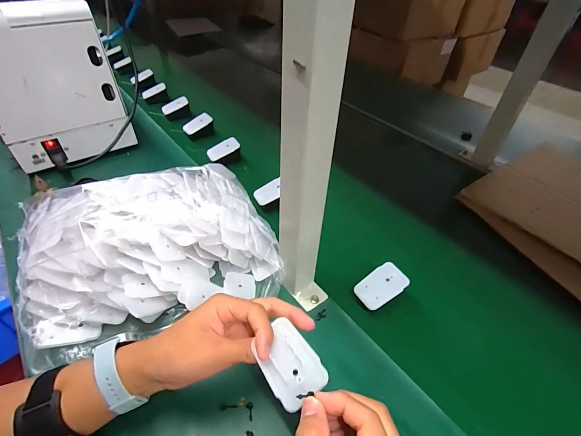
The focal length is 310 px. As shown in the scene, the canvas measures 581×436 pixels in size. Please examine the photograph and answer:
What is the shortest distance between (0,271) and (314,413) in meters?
0.751

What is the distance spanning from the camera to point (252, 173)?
65.6cm

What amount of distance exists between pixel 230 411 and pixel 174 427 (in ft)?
0.190

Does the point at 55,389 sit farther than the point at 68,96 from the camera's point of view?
No

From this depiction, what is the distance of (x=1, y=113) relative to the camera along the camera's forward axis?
0.544 meters

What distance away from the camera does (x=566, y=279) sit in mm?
480

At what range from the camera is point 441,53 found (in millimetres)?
1410

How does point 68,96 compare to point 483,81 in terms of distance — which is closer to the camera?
point 68,96

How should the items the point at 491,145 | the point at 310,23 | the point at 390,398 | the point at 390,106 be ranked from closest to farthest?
the point at 310,23 → the point at 390,398 → the point at 491,145 → the point at 390,106

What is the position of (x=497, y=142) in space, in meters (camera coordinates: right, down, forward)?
(0.441, -0.161, 0.669)

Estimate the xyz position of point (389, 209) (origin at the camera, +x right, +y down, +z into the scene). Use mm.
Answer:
(218, -18, 691)

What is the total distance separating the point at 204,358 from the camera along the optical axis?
10.75 inches

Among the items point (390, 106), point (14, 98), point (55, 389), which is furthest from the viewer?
point (390, 106)

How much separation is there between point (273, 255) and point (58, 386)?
258 millimetres

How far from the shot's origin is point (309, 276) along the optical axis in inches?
17.44

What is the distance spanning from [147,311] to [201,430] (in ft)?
0.490

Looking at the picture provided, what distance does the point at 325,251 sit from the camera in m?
0.737

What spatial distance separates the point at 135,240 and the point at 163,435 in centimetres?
22.5

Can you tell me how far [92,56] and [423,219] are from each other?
27.69 inches

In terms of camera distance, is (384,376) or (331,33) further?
(384,376)

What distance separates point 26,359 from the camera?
359 mm

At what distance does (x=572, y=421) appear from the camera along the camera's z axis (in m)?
0.422

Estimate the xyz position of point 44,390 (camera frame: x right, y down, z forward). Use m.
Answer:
(-0.223, 0.156, 0.284)
